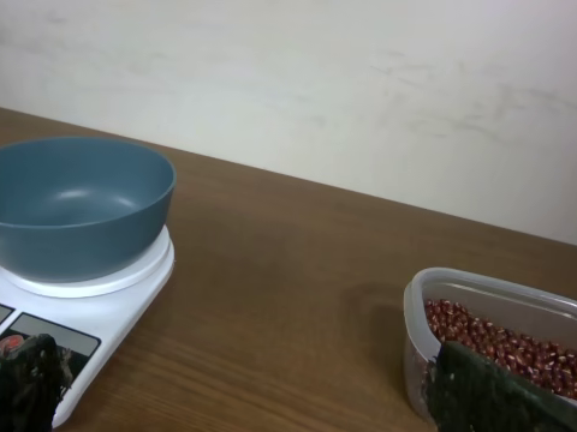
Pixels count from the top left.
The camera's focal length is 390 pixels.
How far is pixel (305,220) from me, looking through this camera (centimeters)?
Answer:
~52.1cm
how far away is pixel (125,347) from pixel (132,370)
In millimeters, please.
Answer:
~22mm
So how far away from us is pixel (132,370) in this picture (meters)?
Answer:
~0.274m
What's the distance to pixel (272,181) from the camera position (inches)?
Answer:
~23.8in
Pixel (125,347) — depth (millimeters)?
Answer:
~289mm
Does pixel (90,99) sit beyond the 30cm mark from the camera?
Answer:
Yes
